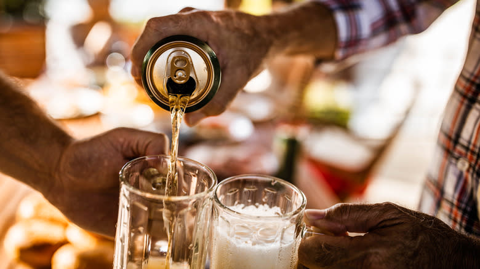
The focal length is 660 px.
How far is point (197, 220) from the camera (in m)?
0.570
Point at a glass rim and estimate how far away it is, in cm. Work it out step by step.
Location: (163, 196)
Opposite edges: (119, 176), (216, 181)
Size in the image = √((216 − 119)² + (181 − 176)²) = 97 px
Physical size ≈ 8.2 cm
Depth = focal length × physical size ÷ size in the image = 660 × 8.2 ÷ 97 = 55.8 cm
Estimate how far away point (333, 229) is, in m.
0.586
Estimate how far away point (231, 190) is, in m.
0.616
